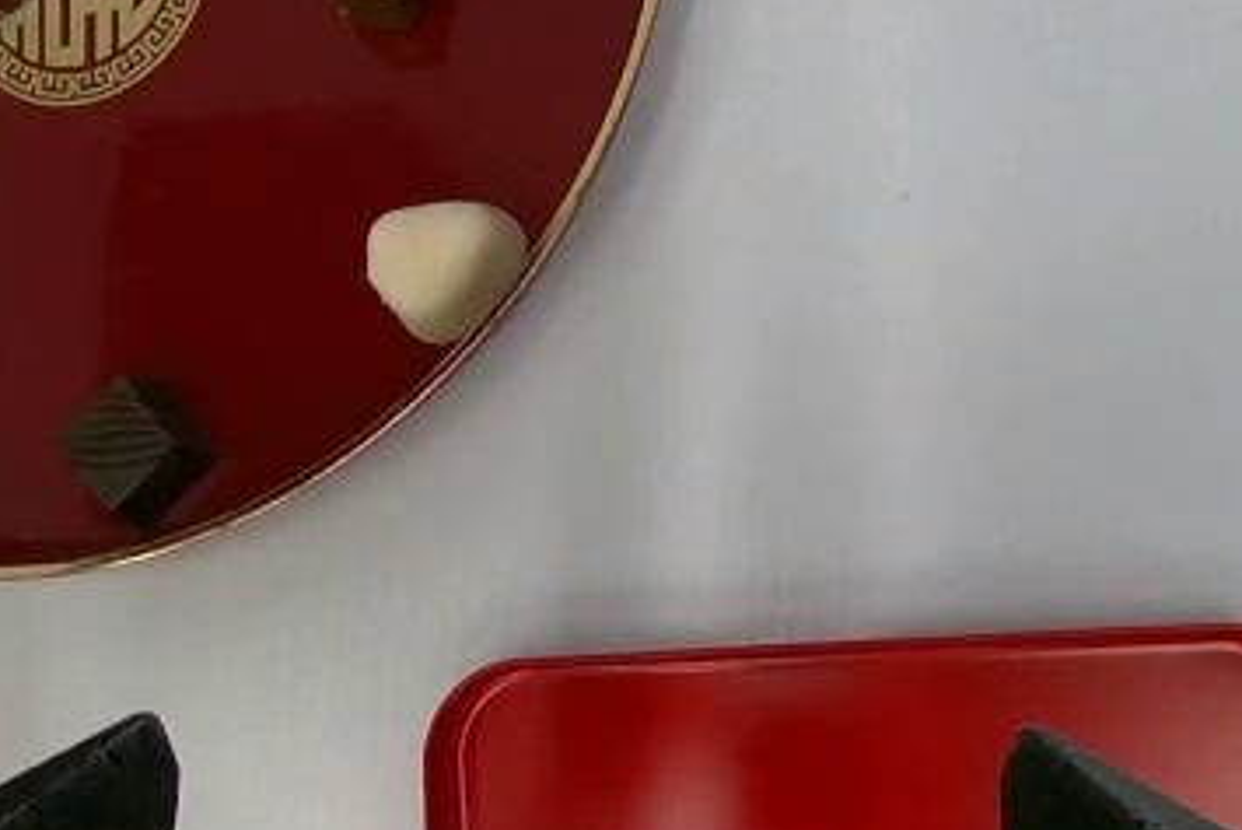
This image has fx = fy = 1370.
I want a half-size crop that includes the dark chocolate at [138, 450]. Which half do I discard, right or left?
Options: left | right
right
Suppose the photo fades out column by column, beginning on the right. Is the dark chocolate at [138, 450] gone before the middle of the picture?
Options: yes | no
no
